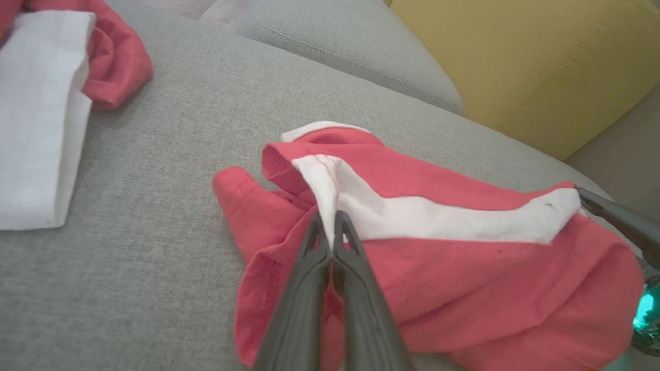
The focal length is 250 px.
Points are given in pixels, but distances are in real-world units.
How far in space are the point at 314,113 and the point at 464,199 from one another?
0.460 feet

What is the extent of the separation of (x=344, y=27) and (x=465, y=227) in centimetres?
56.1

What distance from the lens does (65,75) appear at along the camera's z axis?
4.56 inches

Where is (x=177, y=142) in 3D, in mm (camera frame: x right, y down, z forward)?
(-92, -32, 150)

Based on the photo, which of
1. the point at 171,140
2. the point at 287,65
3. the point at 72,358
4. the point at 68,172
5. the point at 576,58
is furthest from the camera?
the point at 576,58

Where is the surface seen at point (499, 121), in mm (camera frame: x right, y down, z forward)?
(412, -181, 603)

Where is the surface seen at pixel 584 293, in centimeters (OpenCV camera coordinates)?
(15.4, 5.9, 14.5)

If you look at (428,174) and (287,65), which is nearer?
(428,174)

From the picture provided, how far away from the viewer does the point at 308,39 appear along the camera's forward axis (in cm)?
47.6

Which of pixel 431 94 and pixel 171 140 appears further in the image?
pixel 431 94

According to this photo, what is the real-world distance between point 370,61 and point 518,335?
525 mm

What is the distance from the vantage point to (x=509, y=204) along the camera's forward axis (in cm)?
18.2

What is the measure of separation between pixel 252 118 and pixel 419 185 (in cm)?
12.9

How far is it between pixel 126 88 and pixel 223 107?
0.058m

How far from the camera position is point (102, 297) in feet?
0.314

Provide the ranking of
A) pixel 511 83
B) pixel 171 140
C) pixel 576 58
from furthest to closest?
pixel 511 83 > pixel 576 58 > pixel 171 140

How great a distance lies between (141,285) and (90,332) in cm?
2.2

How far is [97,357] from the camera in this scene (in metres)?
0.086

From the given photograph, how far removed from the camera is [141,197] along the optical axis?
0.404 ft

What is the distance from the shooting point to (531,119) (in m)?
0.570

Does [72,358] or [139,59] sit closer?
[72,358]

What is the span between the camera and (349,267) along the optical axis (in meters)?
0.076

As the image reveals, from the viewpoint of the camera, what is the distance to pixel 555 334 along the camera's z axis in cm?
14.2
